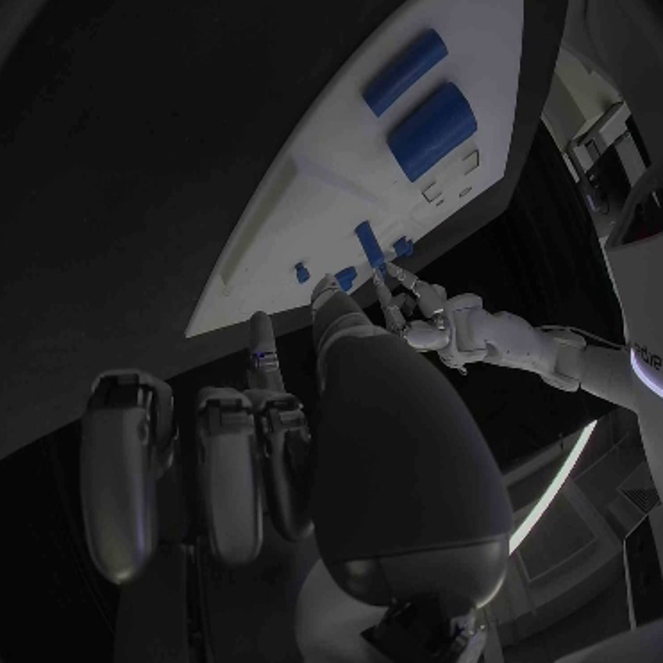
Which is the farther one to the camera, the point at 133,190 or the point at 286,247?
the point at 286,247

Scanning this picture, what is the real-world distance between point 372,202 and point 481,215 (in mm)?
486

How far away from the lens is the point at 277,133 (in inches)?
4.27

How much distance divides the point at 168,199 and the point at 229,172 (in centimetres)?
3.4

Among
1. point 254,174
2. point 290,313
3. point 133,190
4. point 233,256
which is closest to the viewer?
point 133,190

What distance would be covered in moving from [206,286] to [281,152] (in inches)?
4.63

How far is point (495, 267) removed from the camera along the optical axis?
1122 millimetres

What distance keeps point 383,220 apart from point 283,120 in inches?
7.20

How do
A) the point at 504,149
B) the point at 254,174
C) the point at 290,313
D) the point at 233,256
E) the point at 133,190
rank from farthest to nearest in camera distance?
the point at 290,313, the point at 504,149, the point at 233,256, the point at 254,174, the point at 133,190

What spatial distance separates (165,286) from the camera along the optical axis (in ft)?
0.511

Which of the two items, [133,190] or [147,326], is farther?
[147,326]

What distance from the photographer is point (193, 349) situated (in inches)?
11.66

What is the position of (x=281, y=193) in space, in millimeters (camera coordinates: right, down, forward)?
(-30, -69, 140)

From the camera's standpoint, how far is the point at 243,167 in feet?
0.381

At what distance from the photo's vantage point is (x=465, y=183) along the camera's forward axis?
0.887ft

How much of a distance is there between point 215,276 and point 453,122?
0.189 metres

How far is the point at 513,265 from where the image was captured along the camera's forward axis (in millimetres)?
1158

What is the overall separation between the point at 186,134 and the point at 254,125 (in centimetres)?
3.2

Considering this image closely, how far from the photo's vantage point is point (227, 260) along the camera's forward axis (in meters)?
0.167

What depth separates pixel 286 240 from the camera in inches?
7.35

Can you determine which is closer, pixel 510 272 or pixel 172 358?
pixel 172 358

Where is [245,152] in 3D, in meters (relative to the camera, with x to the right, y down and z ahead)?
(-0.043, -0.075, 0.109)

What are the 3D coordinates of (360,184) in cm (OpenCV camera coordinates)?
(2.3, -9.5, 18.2)
